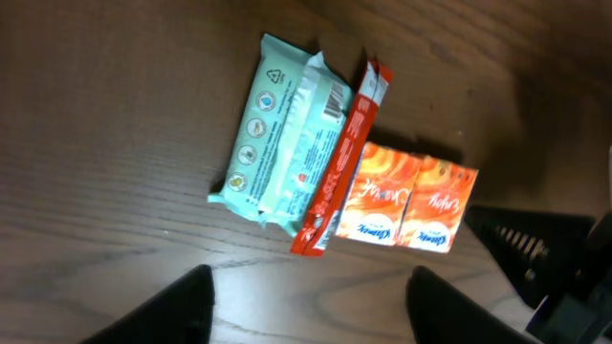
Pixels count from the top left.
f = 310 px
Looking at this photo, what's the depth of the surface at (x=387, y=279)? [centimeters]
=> 28.5 cm or so.
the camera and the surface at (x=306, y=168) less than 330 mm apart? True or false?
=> True
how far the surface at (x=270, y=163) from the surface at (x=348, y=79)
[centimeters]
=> Around 8.9 cm.
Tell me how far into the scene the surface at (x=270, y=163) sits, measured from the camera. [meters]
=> It's 0.213 m away.
